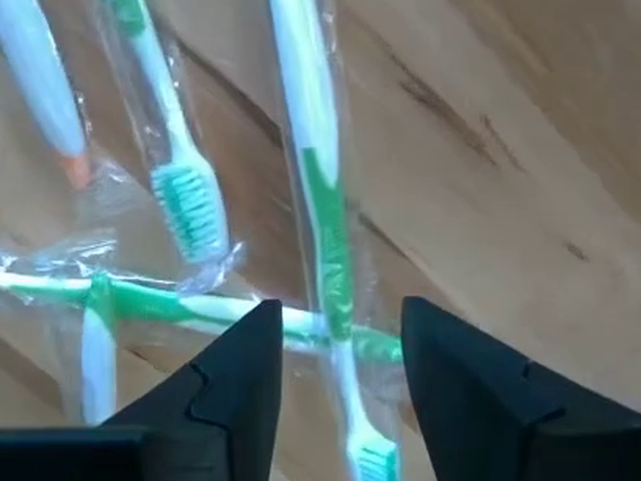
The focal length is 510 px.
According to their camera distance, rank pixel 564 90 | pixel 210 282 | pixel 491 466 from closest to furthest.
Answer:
pixel 491 466, pixel 564 90, pixel 210 282

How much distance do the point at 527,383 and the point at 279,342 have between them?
0.042m

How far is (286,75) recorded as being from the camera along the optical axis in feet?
0.415

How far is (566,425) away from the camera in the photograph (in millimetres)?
58

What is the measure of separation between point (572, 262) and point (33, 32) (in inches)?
6.31

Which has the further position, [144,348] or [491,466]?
[144,348]

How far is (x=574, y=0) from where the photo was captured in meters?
0.121

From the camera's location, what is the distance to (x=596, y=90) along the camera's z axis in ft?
0.420

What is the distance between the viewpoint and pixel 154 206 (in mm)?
147

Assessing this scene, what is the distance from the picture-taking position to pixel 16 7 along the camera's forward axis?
0.416 feet

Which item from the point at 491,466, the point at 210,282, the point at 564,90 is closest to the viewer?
the point at 491,466

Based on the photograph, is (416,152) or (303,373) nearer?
(416,152)

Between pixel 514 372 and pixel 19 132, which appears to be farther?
pixel 19 132

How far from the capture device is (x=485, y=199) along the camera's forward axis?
14.2 centimetres

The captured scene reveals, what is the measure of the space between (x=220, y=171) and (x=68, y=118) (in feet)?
0.146

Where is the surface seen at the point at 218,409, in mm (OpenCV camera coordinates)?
(-12, 20, 61)

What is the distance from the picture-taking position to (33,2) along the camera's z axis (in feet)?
0.418

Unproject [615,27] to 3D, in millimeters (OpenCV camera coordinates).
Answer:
(70, -51, 122)

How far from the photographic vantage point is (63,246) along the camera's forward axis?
0.158 metres

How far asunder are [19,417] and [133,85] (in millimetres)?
144

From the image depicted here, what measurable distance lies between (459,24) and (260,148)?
0.060 metres

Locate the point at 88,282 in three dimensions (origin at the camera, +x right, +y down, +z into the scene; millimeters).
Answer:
(-73, 13, 156)

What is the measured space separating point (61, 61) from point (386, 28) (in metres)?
0.087
